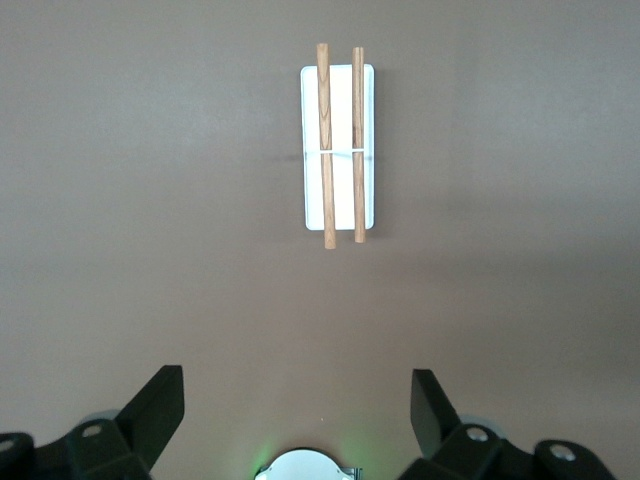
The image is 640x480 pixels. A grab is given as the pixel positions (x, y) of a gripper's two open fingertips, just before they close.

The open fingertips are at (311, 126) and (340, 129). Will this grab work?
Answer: Yes

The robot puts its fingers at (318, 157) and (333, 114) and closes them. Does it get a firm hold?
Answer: No

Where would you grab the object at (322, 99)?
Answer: [[312, 152], [340, 151]]

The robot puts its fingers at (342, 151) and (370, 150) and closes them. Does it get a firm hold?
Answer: Yes

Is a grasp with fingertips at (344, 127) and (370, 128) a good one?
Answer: Yes

